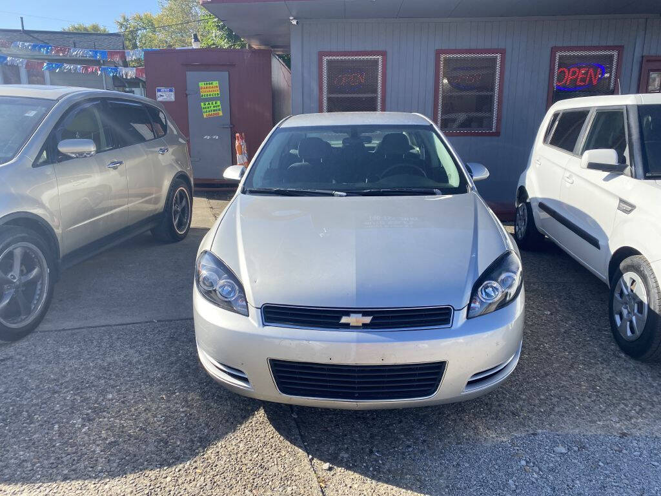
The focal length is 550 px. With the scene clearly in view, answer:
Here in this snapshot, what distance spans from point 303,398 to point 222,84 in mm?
8439

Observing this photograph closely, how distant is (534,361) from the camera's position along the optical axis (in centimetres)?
362

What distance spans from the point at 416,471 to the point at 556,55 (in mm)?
7780

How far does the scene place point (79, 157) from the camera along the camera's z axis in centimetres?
467

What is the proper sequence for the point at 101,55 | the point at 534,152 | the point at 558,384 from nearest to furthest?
the point at 558,384, the point at 534,152, the point at 101,55

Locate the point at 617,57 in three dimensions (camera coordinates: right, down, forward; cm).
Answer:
(440, -292, 845)

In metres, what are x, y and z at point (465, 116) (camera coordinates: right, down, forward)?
(2.16, -2.10, 8.79)

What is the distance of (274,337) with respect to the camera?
2.56m

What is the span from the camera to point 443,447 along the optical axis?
277cm

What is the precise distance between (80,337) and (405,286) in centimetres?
257

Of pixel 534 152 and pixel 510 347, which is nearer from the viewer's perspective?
pixel 510 347

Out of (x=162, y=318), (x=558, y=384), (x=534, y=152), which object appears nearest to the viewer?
(x=558, y=384)

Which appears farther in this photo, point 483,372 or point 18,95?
point 18,95

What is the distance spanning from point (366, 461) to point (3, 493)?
1631 mm

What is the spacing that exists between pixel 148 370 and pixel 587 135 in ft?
13.3

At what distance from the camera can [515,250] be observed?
3113 millimetres

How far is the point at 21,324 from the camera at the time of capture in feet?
12.8

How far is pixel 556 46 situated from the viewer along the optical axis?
848cm

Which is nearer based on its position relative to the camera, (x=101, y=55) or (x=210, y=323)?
(x=210, y=323)

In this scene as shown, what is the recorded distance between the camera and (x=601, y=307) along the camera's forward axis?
460 cm

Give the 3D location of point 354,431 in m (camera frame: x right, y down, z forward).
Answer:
(0.12, 0.96, 2.90)

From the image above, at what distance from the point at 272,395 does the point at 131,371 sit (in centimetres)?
127

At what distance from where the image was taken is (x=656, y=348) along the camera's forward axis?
133 inches
